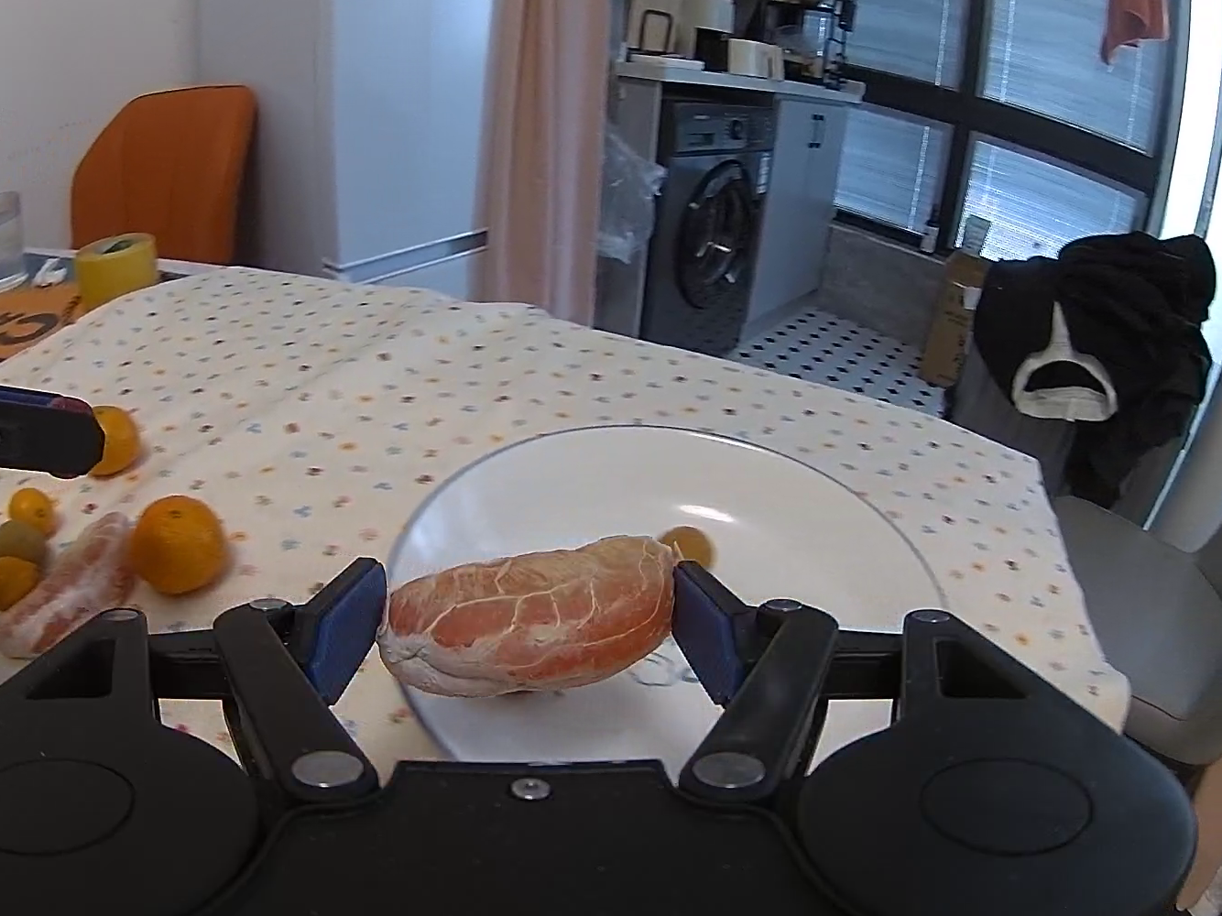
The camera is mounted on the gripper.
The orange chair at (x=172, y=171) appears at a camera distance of 106 centimeters.
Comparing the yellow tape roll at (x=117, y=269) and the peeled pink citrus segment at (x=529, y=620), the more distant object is the yellow tape roll.
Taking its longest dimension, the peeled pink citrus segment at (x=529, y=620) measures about 6 centimeters.
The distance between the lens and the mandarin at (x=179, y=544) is 25 centimeters.
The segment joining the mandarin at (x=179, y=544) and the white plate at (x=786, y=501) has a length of 26 centimeters.
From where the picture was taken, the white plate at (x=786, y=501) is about 29 centimeters away.
